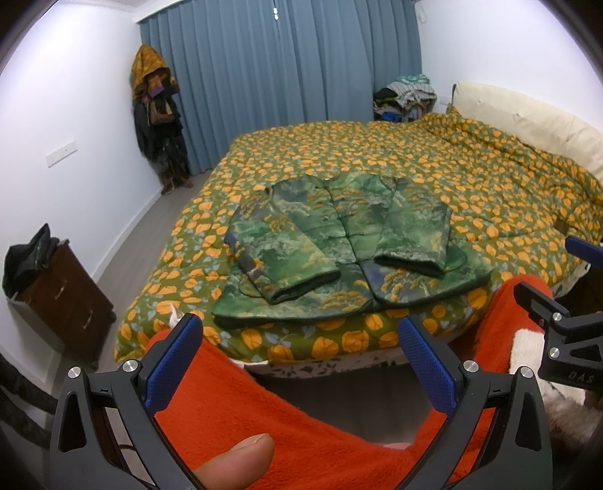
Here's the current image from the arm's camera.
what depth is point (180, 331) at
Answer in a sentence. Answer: The z-distance from the camera to point (180, 331) is 9.4 cm.
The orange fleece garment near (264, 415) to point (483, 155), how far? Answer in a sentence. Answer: The direct distance between the orange fleece garment near (264, 415) and point (483, 155) works out to 151.6 cm.
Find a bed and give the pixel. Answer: (490, 196)
